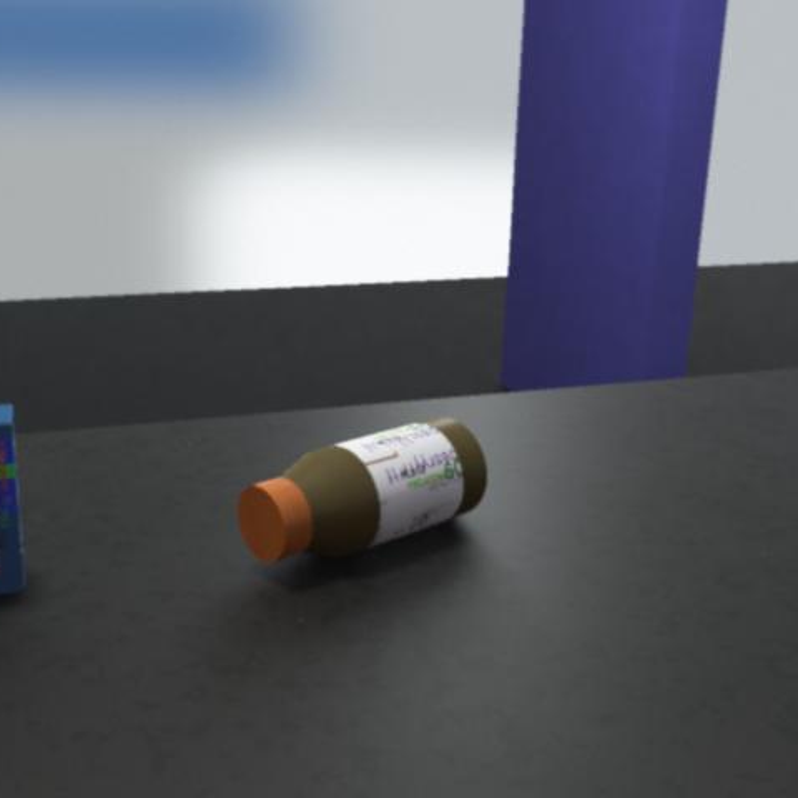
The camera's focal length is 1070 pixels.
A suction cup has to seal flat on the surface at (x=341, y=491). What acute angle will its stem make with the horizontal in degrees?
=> about 34 deg
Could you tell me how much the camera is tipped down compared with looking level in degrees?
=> about 16 deg
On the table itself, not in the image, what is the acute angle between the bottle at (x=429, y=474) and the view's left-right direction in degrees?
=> about 44 deg
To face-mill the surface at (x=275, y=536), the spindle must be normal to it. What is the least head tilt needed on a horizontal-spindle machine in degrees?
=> about 0 deg
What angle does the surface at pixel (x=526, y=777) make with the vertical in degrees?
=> about 90 deg
